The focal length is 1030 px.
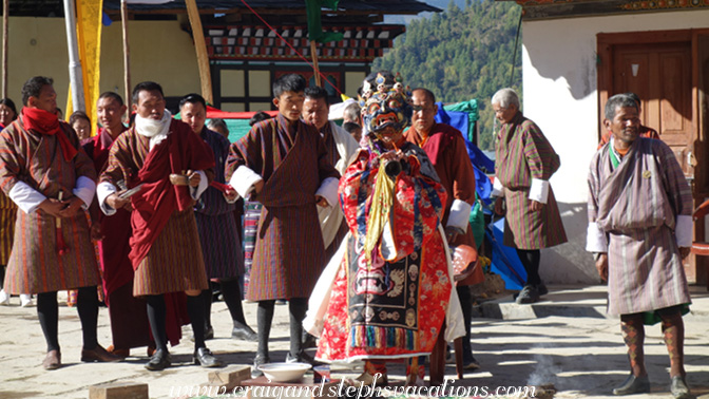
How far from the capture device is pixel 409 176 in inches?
215

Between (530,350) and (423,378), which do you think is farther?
(530,350)

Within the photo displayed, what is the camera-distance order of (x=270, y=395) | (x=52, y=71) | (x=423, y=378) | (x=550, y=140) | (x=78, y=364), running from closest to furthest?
(x=270, y=395) → (x=423, y=378) → (x=78, y=364) → (x=550, y=140) → (x=52, y=71)

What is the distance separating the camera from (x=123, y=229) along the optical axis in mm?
6914

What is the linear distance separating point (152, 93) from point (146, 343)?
170 centimetres

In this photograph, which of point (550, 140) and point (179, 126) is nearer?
point (179, 126)

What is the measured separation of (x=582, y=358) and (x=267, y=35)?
1286cm

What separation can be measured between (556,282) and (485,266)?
95 centimetres

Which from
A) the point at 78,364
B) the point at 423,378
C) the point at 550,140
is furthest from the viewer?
the point at 550,140

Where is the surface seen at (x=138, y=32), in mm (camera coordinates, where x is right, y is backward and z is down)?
(-3972, -18906, -3079)

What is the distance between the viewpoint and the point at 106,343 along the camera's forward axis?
25.2 feet

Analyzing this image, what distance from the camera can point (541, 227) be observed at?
9156mm

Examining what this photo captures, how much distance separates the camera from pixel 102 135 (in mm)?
7160

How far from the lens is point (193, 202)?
652cm

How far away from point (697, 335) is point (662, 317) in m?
2.15

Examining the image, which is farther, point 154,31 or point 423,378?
point 154,31

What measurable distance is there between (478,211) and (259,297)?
3489 millimetres

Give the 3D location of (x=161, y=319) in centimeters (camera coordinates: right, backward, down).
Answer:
(-122, -650, 76)

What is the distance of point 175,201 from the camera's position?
639 cm

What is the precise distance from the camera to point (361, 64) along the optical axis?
1931 cm

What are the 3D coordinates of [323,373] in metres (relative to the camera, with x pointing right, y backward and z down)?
(-0.16, -5.23, 0.88)

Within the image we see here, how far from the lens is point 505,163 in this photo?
9227 mm

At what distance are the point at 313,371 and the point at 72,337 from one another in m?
3.26
